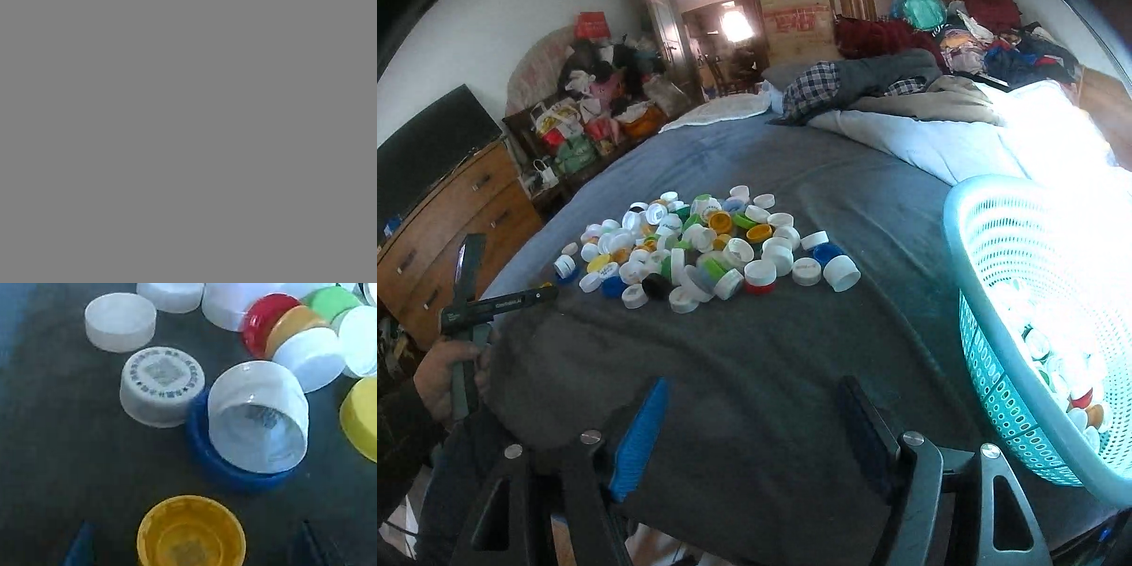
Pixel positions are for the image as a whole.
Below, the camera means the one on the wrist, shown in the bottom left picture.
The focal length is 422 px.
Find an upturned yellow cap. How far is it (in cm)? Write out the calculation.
Pixel: (192, 555)
Edges: (136, 548), (246, 548)
Span in the image = 246 − 136 = 110 px
True span ≈ 3.1 cm
Depth = focal length × true span / span in the image = 422 × 3.1 / 110 = 11.9 cm
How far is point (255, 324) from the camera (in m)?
0.172
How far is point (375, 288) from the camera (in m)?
0.188
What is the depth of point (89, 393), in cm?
15.1
